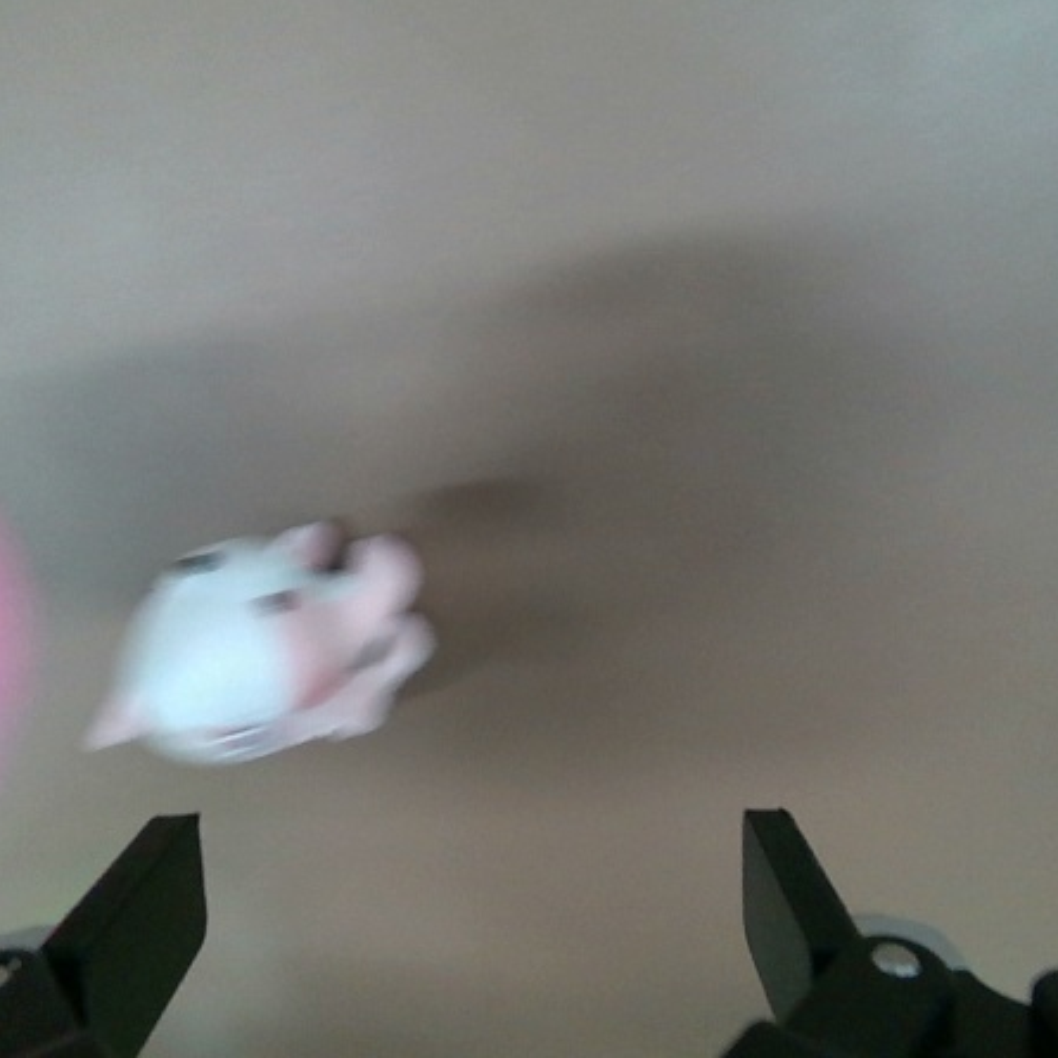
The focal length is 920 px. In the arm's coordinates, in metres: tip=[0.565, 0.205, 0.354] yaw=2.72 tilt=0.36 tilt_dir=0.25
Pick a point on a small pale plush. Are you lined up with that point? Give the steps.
Small pale plush: at (269, 644)
Going straight down, the gripper lands at: (698, 388)
Gap right in the image: about -0.185 m
Gap up in the image: about -0.105 m
Image right, in the arm's axes = (cos(yaw), sin(yaw)) = (cos(2.72), sin(2.72)) = (-0.912, 0.409)
Image up, in the arm's axes = (-sin(yaw), cos(yaw)) = (-0.409, -0.912)
Move = gap right * image right + gap up * image up = -0.185 * (-0.912, 0.409) + (-0.105) * (-0.409, -0.912) = (0.212, 0.020) m
Target = tip + move = (0.565, 0.205) + (0.212, 0.020) = (0.777, 0.225) m
Length of the move = sqrt(0.212^2 + 0.020^2) = 0.213 m
Lined up (within 0.02 m)? 0.213 >= 0.02, so no
